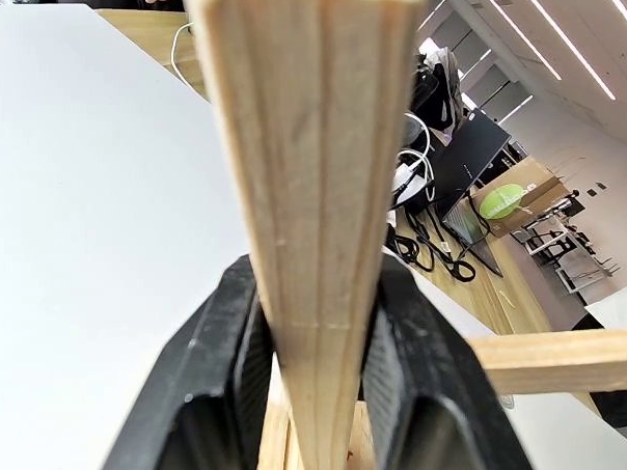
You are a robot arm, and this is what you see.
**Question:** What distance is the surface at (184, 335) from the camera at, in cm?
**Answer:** 6.0 cm

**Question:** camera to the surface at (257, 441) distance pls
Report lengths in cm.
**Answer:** 6.9 cm

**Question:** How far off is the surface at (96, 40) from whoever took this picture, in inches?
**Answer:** 14.6 in

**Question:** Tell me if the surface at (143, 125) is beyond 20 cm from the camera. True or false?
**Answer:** True

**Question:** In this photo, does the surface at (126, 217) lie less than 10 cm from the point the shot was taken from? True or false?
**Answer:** False

